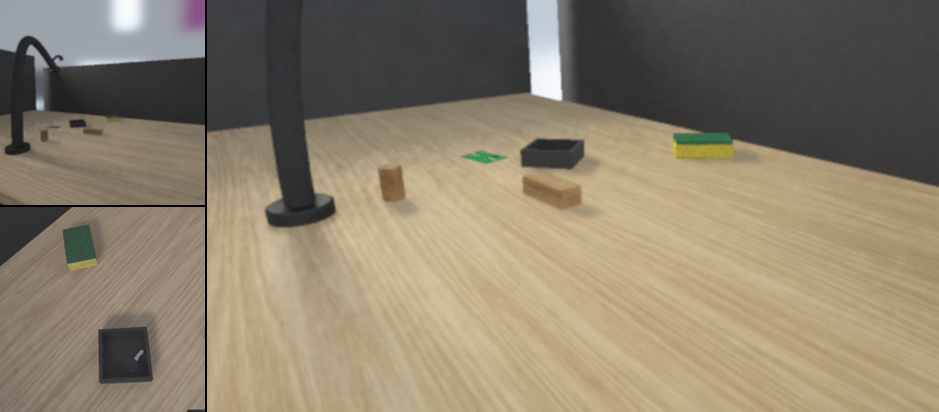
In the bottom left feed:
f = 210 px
Operator: distance from camera to the sponge at pixel column 79, row 247?
A) 103 cm
B) 48 cm
Robot: B
Operator: How far does the camera sit from the point at column 20, row 345?
A) 87 cm
B) 43 cm
Robot: B
Operator: Checking: how far is the tray at pixel column 121, row 351 from the sponge at pixel column 79, row 247?
A) 80 cm
B) 14 cm
C) 45 cm
D) 25 cm
Robot: D
Operator: What's the camera's distance to the point at column 175, row 404?
A) 21 cm
B) 61 cm
C) 36 cm
D) 103 cm
Robot: C
Operator: What's the z-distance of the tray at pixel column 121, row 351 from the camera?
A) 11 cm
B) 26 cm
C) 17 cm
D) 40 cm
Robot: D
Operator: Between the point at column 39, row 231 and the point at column 198, row 305, which is further from where the shot was taken?
A) the point at column 39, row 231
B) the point at column 198, row 305
Robot: A
Operator: Does the point at column 192, row 255 lie beyond 100 cm of the camera?
A) Yes
B) No
Robot: B
